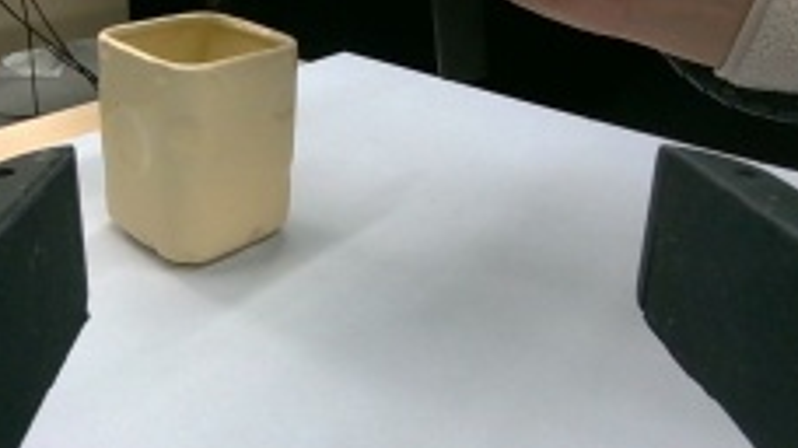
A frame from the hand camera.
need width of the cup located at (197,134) Roughly 96 millimetres
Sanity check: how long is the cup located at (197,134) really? Roughly 139 millimetres
